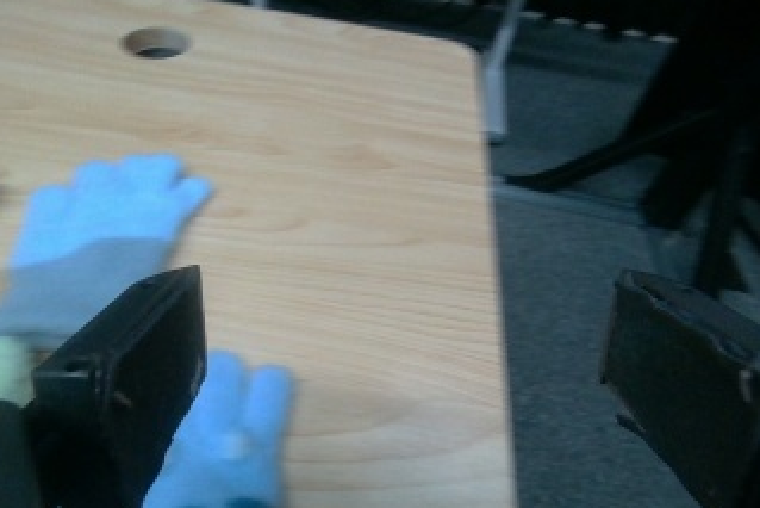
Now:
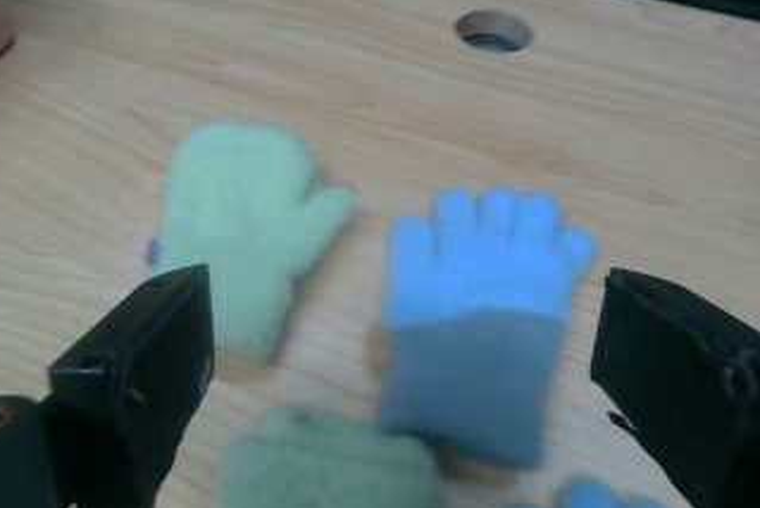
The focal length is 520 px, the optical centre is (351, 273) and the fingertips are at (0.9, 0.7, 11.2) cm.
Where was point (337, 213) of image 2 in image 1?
out of view
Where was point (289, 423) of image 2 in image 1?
out of view
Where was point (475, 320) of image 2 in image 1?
[87, 250]
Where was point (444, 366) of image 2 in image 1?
[50, 285]
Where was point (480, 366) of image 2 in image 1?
[82, 279]
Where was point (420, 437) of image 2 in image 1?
[11, 335]
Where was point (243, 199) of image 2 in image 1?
out of view
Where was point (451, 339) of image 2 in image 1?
[63, 266]
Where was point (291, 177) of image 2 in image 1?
out of view
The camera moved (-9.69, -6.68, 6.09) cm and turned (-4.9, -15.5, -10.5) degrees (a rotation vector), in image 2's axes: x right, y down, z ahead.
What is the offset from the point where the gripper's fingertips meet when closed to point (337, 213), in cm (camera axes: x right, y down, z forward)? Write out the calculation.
Match in image 1: out of view, so can't triangulate
Depth ≈ 22.5 cm
Right of the camera = (x − centre x) × depth ÷ focal length = (337 − 351) × 22.5 ÷ 520 = -0.6 cm
Down from the camera = (y − centre y) × depth ÷ focal length = (213 − 273) × 22.5 ÷ 520 = -2.6 cm
Offset = (right, down, depth) − fingertips = (-0.6, -2.6, 22.5) − (0.9, 0.7, 11.2) = (-1.5, -3.3, 11.3) cm
Is that point where the fingertips would close? no
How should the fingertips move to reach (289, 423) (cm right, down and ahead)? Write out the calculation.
Match in image 1: out of view, so can't triangulate
Depth ≈ 16.9 cm
Right of the camera = (x − centre x) × depth ÷ focal length = (289 − 351) × 16.9 ÷ 520 = -2.0 cm
Down from the camera = (y − centre y) × depth ÷ focal length = (423 − 273) × 16.9 ÷ 520 = 4.9 cm
Offset = (right, down, depth) − fingertips = (-2.0, 4.9, 16.9) − (0.9, 0.7, 11.2) = (-2.9, 4.2, 5.7) cm
Is that point where the fingertips would close? no
